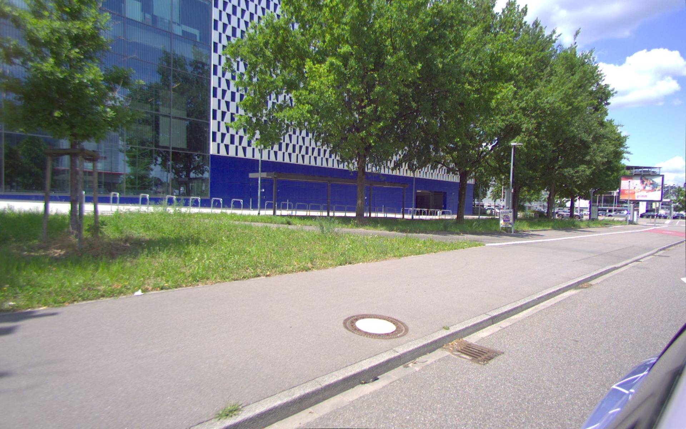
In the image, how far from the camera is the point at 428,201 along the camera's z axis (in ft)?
186

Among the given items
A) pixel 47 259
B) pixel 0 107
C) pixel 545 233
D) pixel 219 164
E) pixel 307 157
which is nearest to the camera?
pixel 47 259

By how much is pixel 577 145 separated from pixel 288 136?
28595mm

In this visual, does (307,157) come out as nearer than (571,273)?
No

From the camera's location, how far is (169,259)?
6035 millimetres

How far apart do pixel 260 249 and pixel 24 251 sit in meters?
4.03

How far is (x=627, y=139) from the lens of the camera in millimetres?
47897

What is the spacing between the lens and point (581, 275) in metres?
7.83

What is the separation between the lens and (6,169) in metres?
17.9

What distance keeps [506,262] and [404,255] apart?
2.51 m

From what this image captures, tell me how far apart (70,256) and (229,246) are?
2728 mm

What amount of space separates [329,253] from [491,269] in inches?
142

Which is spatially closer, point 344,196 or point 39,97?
point 39,97

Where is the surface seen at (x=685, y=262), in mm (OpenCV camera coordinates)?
(10832, 1551, 11063)

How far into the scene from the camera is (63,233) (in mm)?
7463

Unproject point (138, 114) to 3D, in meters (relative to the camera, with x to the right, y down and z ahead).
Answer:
(-4.12, -1.89, 7.31)

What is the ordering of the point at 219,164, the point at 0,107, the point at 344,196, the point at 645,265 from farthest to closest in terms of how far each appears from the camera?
1. the point at 344,196
2. the point at 219,164
3. the point at 645,265
4. the point at 0,107

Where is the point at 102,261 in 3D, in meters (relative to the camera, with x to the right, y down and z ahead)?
(-3.78, 0.78, 5.68)

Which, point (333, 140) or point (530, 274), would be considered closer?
point (530, 274)

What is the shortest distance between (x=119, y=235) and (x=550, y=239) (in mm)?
16014

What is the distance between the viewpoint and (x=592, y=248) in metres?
12.7

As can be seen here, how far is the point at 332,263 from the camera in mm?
7333

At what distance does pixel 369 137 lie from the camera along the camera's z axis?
16.5m
